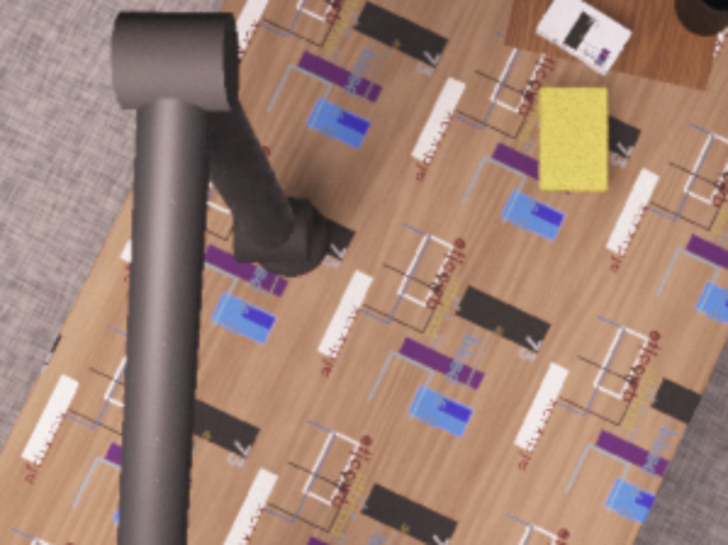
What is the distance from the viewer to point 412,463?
1409 mm

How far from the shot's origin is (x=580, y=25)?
1.385 metres

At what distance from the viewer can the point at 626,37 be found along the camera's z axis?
4.529 feet

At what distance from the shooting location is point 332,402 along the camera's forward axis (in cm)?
141.7

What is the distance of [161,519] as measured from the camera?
930 millimetres

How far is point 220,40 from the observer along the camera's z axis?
824 millimetres

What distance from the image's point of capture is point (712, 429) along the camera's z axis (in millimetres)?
2159

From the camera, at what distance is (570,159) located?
4.527ft

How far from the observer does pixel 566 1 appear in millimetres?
1387
